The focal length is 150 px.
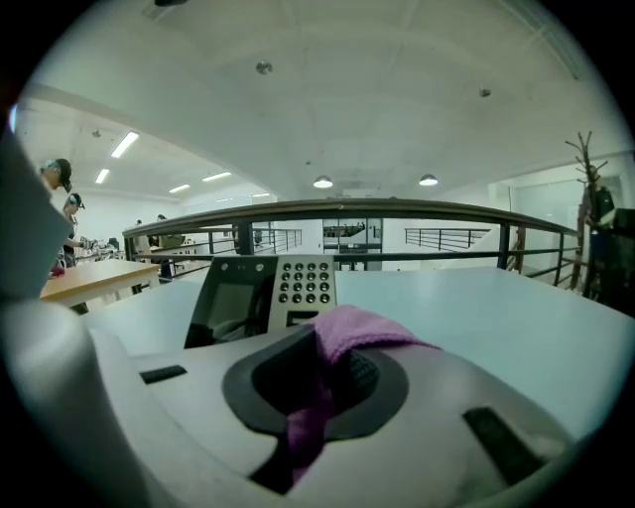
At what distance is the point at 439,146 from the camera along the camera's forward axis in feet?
10.331

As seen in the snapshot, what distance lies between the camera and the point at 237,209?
2.095 feet

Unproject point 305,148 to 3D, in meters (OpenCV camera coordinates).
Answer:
(-0.341, -3.045, 3.937)

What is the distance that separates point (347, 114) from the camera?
2761mm

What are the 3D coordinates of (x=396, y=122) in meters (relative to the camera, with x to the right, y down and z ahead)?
(1.969, -3.176, 2.768)

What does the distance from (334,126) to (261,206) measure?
156.82 inches

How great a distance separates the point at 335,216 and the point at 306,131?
13.190ft

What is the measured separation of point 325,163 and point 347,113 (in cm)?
204.4

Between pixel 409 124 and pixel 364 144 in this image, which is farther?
pixel 364 144

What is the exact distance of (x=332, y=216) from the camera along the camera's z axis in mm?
616

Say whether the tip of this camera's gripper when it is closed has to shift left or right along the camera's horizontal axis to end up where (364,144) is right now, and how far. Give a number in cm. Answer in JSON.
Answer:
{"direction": "right", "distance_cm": 142.1}

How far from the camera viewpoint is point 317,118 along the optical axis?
290.5cm

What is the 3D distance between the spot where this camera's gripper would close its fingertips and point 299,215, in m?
0.560

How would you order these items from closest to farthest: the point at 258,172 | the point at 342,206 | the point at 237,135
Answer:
the point at 342,206 → the point at 237,135 → the point at 258,172

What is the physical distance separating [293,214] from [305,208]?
58 millimetres

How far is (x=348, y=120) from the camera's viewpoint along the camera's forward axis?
2.947 metres

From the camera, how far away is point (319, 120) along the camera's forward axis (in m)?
2.973

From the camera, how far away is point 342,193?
22.068ft

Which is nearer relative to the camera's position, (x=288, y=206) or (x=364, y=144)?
(x=288, y=206)

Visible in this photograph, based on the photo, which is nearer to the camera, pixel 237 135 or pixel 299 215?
pixel 299 215

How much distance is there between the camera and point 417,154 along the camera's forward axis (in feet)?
12.374

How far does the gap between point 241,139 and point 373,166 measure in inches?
172.45

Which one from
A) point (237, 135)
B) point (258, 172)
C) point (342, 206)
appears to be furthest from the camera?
point (258, 172)

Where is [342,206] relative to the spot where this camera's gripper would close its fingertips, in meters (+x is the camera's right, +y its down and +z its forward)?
(0.112, -0.230, 0.476)

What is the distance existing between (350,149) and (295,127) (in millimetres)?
1842

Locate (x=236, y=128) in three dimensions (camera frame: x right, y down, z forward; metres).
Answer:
(-1.626, -2.494, 2.332)
